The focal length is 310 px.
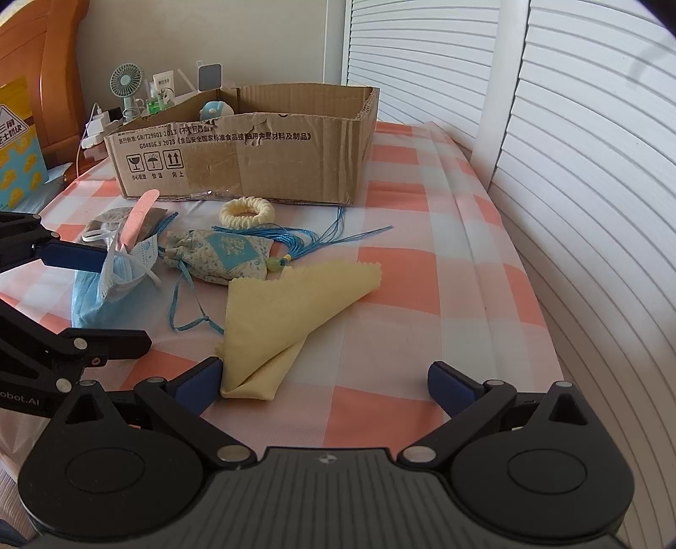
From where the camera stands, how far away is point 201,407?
0.346ft

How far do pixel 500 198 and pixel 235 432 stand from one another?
39.7 centimetres

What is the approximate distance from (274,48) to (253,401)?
3.551 feet

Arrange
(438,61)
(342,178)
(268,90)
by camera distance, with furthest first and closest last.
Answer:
(438,61) > (268,90) > (342,178)

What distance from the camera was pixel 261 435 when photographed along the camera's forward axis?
0.125 metres

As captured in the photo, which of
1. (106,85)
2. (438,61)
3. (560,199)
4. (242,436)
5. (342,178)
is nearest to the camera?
(242,436)

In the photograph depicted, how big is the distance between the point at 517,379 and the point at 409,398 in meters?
0.066

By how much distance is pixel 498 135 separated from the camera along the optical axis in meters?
0.325

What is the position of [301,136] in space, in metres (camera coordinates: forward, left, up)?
(0.217, 0.020, 0.115)

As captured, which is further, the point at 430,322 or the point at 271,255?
the point at 271,255

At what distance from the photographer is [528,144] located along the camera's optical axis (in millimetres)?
283

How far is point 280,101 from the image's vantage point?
1.355ft

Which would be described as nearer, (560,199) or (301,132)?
(301,132)

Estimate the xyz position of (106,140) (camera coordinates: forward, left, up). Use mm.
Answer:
(230, 220, 148)

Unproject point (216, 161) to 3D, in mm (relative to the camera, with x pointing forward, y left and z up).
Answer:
(241, 95, 109)

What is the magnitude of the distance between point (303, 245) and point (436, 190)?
0.515ft

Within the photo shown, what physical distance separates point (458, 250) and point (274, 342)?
15.5cm

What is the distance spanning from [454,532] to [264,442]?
102mm

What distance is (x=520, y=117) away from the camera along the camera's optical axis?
0.281m

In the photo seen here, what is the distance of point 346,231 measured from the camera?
9.36 inches

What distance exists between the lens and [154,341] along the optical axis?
6.36 inches

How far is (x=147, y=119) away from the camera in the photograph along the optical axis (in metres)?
0.284

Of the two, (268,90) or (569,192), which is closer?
(569,192)
